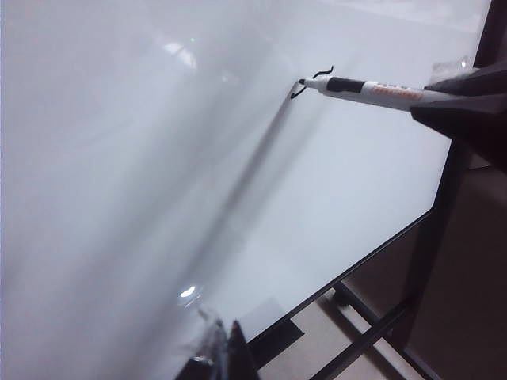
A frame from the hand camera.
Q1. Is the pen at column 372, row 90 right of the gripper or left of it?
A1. right

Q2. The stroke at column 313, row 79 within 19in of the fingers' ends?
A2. Yes.

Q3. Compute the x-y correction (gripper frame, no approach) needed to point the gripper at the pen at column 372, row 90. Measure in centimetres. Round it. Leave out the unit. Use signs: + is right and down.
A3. 8, -2

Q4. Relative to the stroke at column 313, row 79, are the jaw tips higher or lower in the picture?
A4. Lower.

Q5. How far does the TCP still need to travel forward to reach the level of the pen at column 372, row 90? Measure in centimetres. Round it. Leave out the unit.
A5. 18

